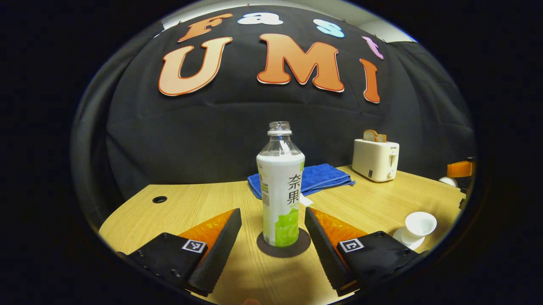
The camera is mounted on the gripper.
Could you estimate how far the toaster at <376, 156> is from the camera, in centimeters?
Approximately 39.5 cm.
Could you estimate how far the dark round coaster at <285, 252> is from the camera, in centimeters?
Approximately 16.5 cm.
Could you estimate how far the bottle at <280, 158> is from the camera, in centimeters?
Approximately 14.7 cm.
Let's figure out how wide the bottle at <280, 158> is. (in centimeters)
4.8 cm or so.
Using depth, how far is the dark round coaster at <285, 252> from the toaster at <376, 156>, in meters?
Around 0.468 m, point to point.
